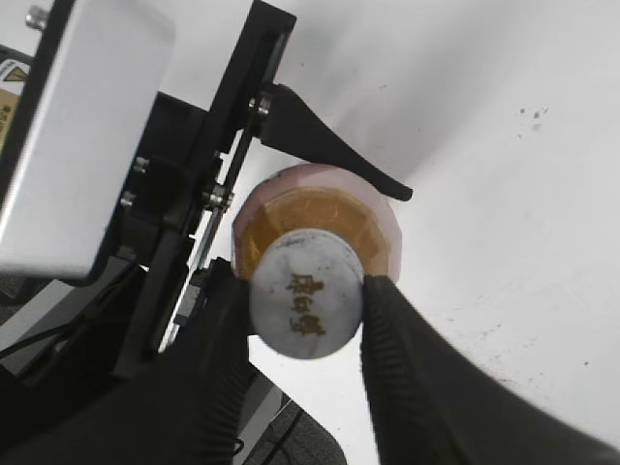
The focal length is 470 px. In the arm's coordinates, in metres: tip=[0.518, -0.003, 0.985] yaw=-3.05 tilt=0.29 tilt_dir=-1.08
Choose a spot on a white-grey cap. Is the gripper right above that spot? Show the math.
White-grey cap: pixel (308, 275)
Where the gripper would land: (307, 314)
Error right in the picture ≈ 0.001 m
Error up in the picture ≈ 0.013 m
Picture right, in the arm's axes = (cos(yaw), sin(yaw)) = (cos(-3.05), sin(-3.05)) = (-0.996, -0.091)
Picture up, in the arm's axes = (-sin(yaw), cos(yaw)) = (0.091, -0.996)
Move = error right × picture right + error up × picture up = 0.001 × (-0.996, -0.091) + 0.013 × (0.091, -0.996) = (0.000, -0.013) m
Goal = tip + move = (0.518, -0.003) + (0.000, -0.013) = (0.518, -0.016) m
Distance to move = √(0.000² + (-0.013)²) = 0.013 m
Lined up (within 0.02 m)? 0.013 < 0.02, so yes
